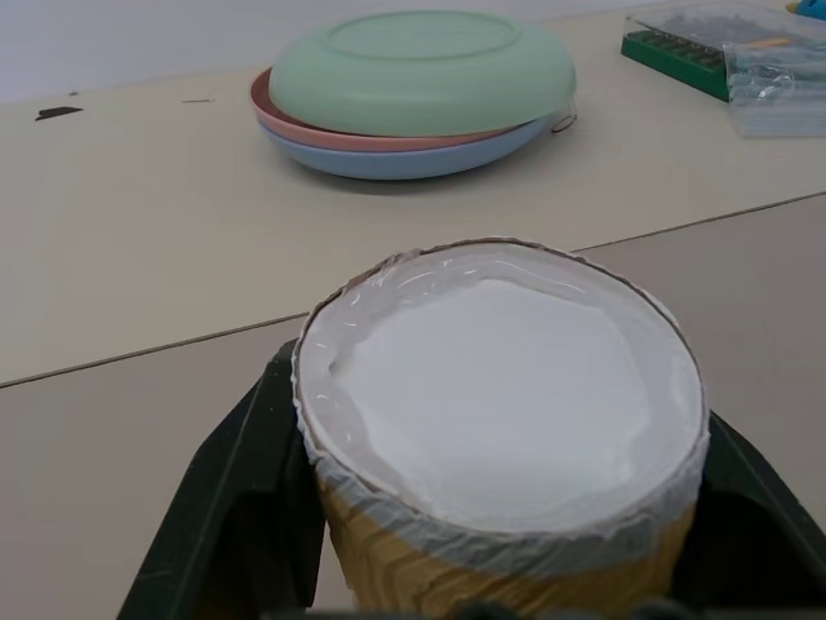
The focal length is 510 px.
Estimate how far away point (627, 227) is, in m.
0.24
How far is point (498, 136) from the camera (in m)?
0.26
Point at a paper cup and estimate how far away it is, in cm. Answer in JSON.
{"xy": [500, 403], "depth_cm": 6.3}
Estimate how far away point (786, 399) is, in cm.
15.9
